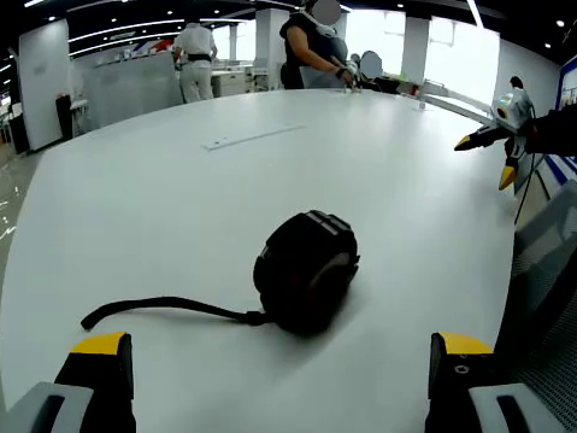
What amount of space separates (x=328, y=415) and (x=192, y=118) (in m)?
0.87

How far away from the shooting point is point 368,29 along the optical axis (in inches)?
177.12

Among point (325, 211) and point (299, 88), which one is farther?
point (299, 88)

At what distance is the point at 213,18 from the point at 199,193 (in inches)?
281.82

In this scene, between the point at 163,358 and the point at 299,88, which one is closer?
the point at 163,358

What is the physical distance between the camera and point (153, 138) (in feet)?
2.03

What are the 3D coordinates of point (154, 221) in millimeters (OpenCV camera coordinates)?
(-184, 6, 317)

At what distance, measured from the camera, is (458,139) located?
849 mm

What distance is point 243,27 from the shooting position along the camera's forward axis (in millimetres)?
5411

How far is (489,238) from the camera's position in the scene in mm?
323

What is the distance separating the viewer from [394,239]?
31.5 centimetres

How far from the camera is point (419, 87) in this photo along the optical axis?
4179mm

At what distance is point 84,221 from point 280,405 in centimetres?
37.4

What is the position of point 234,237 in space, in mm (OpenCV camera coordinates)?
(-66, 25, 303)

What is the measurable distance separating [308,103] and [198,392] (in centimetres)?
111.9

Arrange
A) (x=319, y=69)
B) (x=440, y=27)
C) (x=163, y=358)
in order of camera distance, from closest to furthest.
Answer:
(x=163, y=358) < (x=319, y=69) < (x=440, y=27)

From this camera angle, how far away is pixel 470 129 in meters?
1.11

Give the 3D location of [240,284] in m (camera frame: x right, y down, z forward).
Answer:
(-0.048, 0.066, 0.243)

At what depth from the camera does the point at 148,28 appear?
425.6 cm

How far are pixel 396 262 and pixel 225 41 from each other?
293.66 inches

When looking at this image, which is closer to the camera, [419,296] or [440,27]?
[419,296]

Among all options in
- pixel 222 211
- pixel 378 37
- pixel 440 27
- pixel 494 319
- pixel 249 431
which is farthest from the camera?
pixel 378 37

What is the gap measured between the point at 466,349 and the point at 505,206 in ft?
1.73
